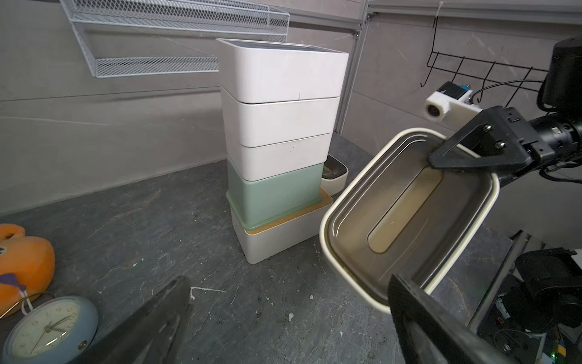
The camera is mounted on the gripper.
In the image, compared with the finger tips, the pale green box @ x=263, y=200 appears higher.
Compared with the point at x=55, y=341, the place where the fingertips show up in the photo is higher.
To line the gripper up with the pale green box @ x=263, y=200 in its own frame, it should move 0.047 m left and 0.115 m down.
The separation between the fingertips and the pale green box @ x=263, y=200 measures 0.273 m.
